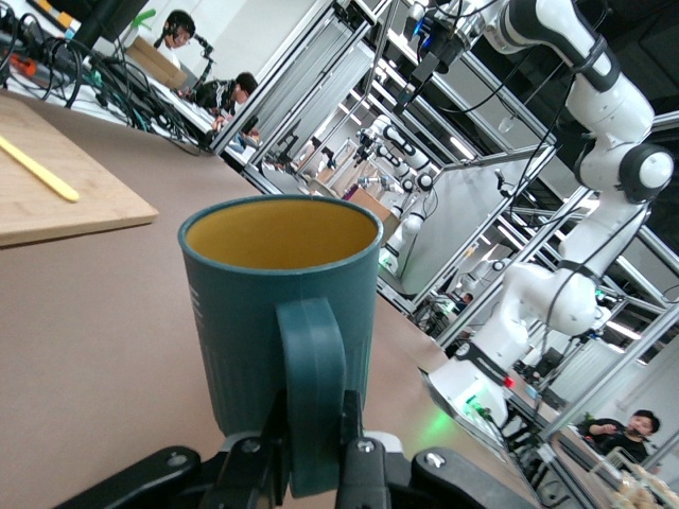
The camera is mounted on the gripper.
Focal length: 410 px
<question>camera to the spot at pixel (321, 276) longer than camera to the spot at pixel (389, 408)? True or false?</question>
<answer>False</answer>
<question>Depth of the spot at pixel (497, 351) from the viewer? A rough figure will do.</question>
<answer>Roughly 36 inches.</answer>
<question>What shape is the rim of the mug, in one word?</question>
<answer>Round</answer>
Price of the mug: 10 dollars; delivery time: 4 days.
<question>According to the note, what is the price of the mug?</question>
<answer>The mug's price is 10 dollars.</answer>
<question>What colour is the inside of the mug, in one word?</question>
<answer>Yellow</answer>
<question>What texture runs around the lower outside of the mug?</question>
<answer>Fine vertical ribs</answer>
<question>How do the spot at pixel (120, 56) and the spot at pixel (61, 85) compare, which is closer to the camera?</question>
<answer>The spot at pixel (61, 85) is closer to the camera.</answer>
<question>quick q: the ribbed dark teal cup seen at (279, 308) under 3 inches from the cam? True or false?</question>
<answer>False</answer>
